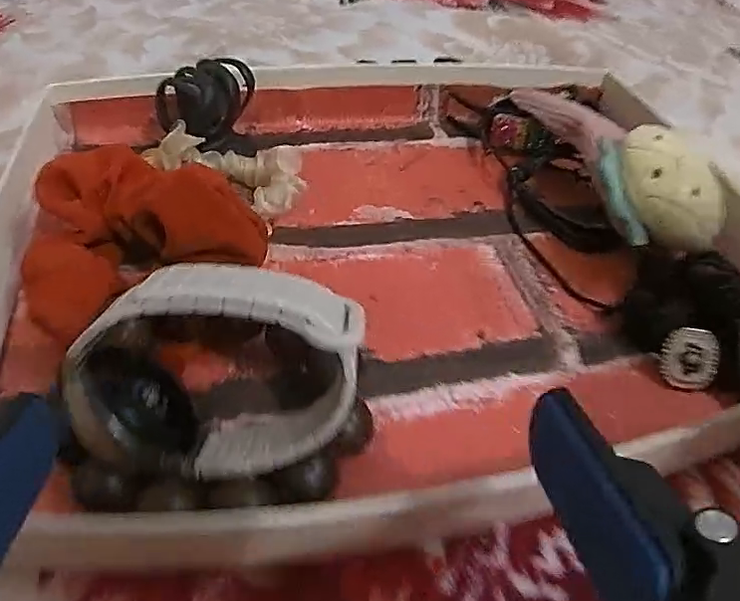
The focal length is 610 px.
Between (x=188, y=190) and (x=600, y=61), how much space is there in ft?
1.102

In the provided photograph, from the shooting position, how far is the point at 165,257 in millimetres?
191

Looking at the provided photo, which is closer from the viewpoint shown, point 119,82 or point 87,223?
point 87,223

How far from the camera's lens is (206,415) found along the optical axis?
0.186 m

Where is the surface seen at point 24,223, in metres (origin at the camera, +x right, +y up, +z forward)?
(-0.144, 0.030, 0.227)

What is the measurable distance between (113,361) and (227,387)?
4.5 cm

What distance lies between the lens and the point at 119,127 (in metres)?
0.290

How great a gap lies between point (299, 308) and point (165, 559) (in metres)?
0.073

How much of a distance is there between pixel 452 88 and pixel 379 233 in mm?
121

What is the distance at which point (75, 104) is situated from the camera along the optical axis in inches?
10.96

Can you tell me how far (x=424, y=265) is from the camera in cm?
24.8

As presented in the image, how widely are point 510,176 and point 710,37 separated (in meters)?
0.428

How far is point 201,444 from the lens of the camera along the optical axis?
0.168 metres

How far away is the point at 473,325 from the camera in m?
0.227

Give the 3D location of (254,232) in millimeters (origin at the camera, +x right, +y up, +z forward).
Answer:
(-37, 22, 193)

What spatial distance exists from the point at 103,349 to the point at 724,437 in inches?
7.59

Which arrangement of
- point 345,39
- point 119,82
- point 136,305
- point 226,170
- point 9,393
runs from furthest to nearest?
point 345,39 > point 119,82 > point 226,170 > point 9,393 > point 136,305

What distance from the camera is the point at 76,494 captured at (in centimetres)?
15.3

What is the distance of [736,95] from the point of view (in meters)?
0.414

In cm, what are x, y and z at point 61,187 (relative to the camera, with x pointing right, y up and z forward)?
(-11.3, 4.0, 20.3)

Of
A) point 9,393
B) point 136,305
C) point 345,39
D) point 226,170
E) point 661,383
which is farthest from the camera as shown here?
point 345,39

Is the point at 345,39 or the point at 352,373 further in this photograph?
the point at 345,39

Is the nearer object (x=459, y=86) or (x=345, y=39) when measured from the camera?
(x=459, y=86)
